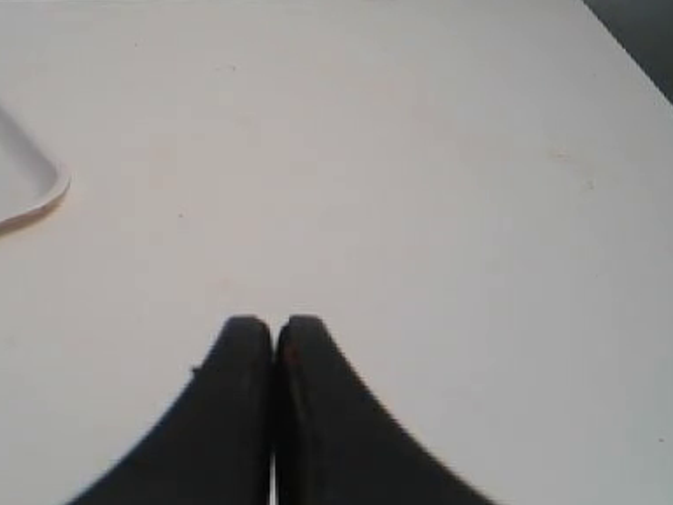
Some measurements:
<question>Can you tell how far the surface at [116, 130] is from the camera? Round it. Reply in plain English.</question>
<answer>It's roughly 20 in from the lens.</answer>
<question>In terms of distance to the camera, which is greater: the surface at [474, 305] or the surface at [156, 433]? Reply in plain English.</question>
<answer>That's the surface at [474, 305].</answer>
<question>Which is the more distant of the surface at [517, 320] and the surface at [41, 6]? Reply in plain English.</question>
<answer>The surface at [41, 6] is deeper.</answer>
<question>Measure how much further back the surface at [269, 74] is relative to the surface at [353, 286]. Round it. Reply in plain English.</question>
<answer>7 in farther.</answer>
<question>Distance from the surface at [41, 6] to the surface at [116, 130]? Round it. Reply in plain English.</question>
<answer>Straight line: 8 in.</answer>
